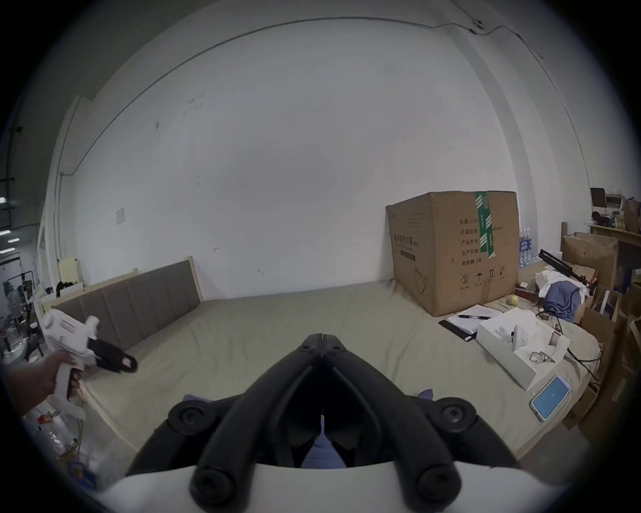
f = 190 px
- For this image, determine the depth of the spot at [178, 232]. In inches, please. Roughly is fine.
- Roughly 51 inches
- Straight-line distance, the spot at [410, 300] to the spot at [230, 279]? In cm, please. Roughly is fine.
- Roughly 122 centimetres
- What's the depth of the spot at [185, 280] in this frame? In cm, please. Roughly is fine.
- Roughly 120 centimetres
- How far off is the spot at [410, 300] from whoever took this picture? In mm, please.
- Roughly 857 millimetres
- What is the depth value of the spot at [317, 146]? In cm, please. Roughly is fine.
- Roughly 115 centimetres
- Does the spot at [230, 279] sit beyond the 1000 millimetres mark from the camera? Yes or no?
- Yes
